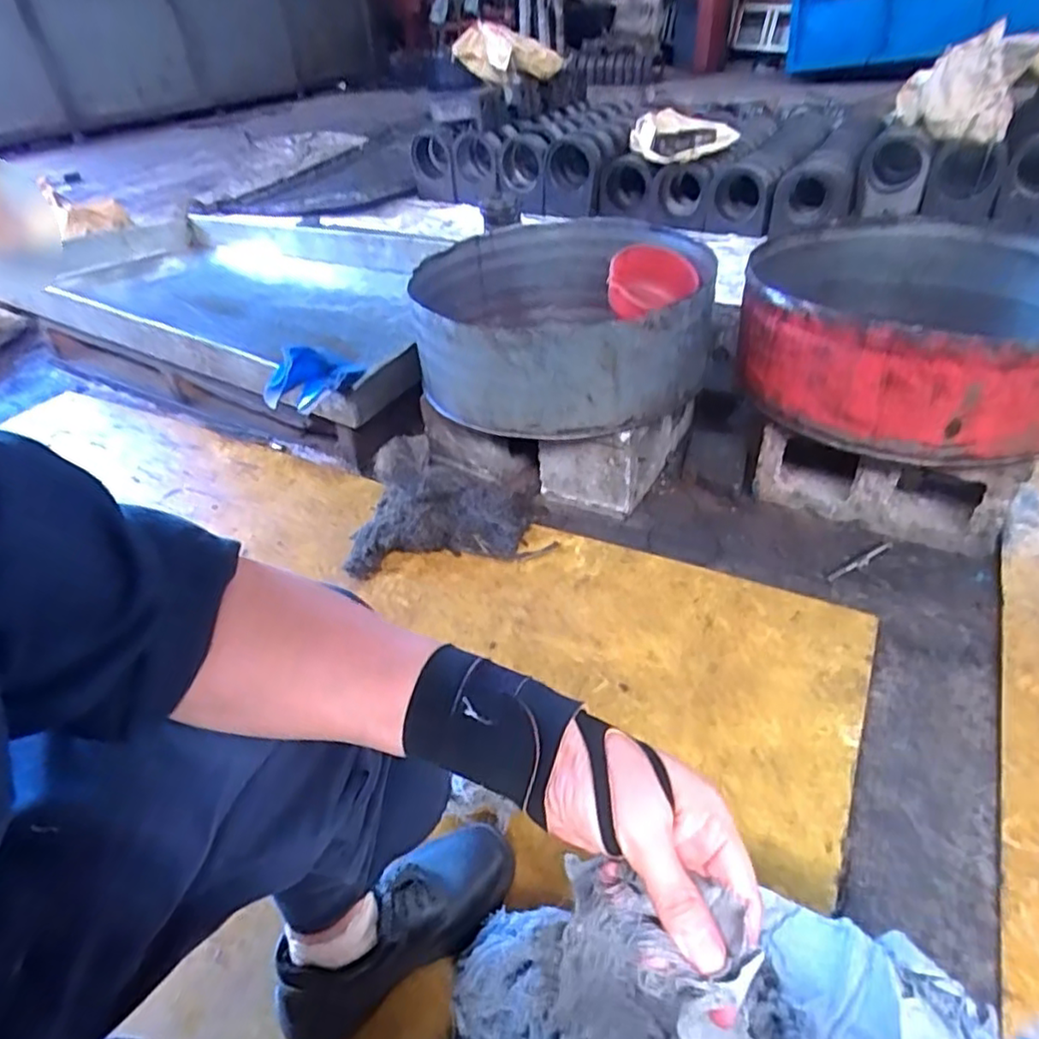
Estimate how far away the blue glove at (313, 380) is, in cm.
123.4
